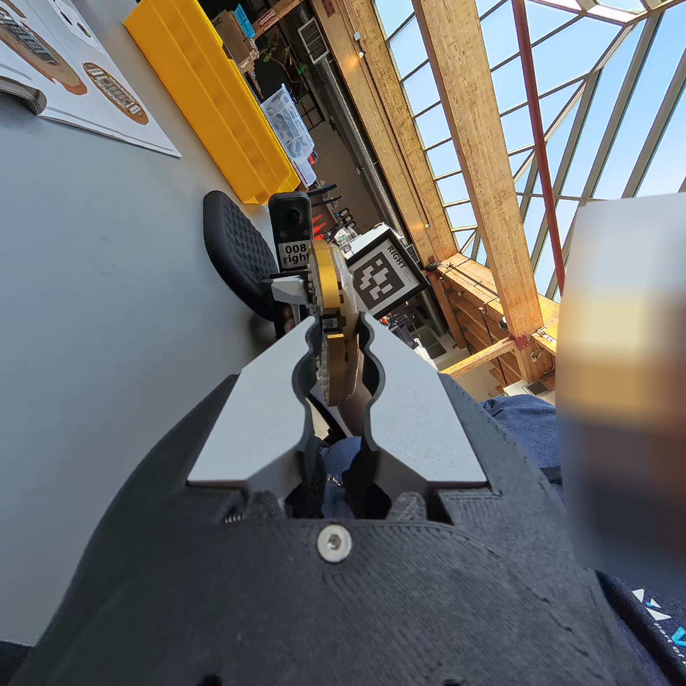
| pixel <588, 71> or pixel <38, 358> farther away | pixel <588, 71> |
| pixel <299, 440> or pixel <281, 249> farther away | pixel <281, 249> |
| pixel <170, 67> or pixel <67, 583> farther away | pixel <170, 67> |
